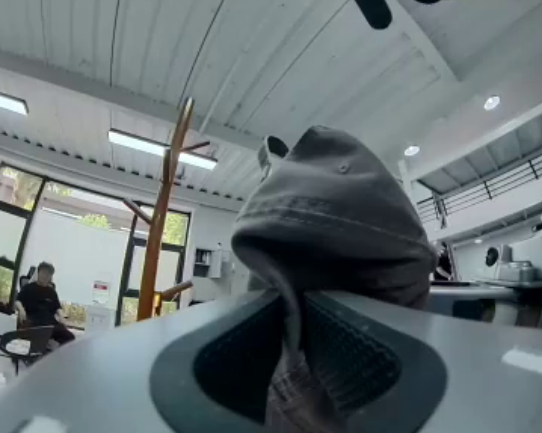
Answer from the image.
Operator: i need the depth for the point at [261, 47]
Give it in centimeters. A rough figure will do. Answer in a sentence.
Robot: The point at [261, 47] appears at a camera distance of 153 cm.
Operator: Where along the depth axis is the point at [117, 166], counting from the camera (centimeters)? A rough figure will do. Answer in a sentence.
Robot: The point at [117, 166] lies at roughly 345 cm from the camera.
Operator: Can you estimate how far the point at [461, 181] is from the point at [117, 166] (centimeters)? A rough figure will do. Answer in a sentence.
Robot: The point at [117, 166] and the point at [461, 181] are 466 cm apart.
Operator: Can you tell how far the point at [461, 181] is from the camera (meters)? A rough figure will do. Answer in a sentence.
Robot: The point at [461, 181] lies at roughly 1.50 m from the camera.
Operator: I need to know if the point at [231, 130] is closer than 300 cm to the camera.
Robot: yes
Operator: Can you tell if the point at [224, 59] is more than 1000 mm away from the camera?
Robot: yes
